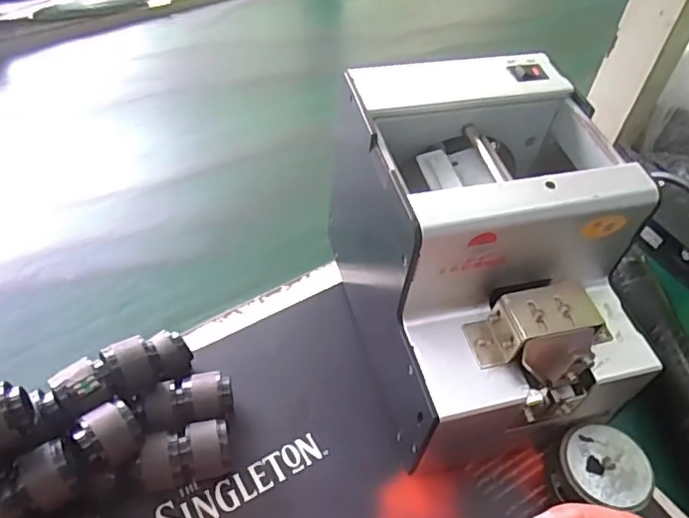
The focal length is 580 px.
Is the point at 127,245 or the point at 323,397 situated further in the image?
the point at 127,245

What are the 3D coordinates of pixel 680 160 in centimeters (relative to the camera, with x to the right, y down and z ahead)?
(28.0, -8.2, 48.3)

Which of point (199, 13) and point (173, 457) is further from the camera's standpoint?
point (199, 13)

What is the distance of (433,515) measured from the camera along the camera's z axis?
1.013 ft

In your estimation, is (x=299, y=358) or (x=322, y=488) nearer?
(x=322, y=488)

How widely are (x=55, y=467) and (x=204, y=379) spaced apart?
0.087 m

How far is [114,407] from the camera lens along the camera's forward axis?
0.282m

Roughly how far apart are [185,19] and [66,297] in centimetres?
39.7

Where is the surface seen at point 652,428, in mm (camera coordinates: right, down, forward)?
(187, 103, 352)

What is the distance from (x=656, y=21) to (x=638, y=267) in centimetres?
18.0

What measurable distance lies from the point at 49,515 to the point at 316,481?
132 mm

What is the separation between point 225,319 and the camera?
15.18 inches

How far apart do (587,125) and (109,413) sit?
0.287 metres

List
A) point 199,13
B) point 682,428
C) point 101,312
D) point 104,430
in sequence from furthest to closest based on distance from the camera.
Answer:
point 199,13 → point 101,312 → point 682,428 → point 104,430

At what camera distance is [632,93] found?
45.3 cm

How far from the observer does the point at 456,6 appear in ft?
2.388

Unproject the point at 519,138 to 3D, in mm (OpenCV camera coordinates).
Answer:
(104, -71, 344)

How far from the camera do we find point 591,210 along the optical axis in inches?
10.73

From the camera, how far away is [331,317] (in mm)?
384

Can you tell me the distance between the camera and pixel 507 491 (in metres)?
0.321

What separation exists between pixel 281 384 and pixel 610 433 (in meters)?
0.190

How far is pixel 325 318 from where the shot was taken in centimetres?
38.3

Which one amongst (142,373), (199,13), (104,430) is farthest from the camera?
(199,13)
